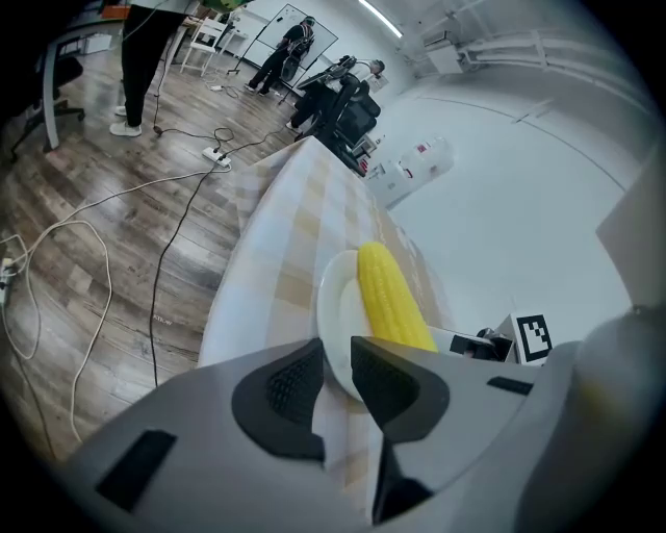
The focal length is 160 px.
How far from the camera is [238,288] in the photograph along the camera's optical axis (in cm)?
8.5

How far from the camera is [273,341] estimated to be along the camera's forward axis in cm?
8.6

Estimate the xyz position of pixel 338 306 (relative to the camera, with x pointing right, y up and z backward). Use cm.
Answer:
(0.4, -4.3, -14.2)

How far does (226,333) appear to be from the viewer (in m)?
0.070

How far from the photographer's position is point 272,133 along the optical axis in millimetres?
1567

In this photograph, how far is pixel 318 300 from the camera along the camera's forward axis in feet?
0.402

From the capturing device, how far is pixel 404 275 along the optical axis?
0.301 meters

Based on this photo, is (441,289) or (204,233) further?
(204,233)

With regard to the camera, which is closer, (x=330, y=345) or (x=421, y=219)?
(x=330, y=345)

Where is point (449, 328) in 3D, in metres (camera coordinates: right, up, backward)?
(0.388, -0.230, -0.437)

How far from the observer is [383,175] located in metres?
1.168

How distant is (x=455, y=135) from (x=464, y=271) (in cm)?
144.5

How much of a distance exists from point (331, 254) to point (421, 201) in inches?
50.63

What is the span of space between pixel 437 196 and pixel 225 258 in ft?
4.844

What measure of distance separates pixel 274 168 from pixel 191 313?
0.666m

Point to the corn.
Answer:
[391,296]

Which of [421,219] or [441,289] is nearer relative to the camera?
[441,289]

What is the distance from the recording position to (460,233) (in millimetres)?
795
